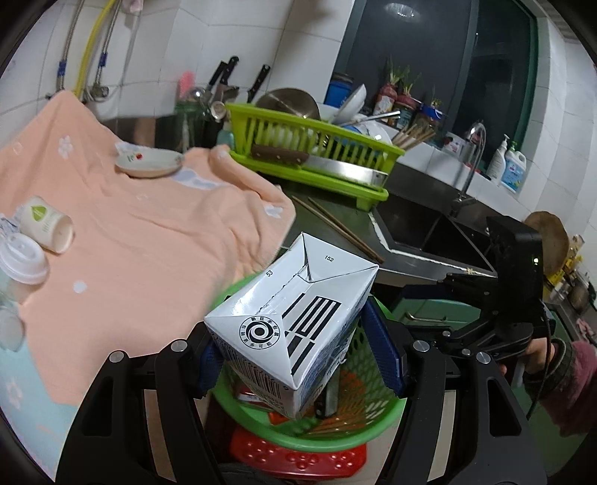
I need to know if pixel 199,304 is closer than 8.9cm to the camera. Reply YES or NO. NO
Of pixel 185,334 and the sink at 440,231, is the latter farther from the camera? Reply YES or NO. YES
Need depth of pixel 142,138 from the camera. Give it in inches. Looks like 20.3in.
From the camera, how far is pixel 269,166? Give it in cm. It's about 48.3cm away.
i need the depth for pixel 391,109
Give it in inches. I'd say 28.1in.
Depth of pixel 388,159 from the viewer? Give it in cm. Pixel 388,159 sits about 47.6cm away.
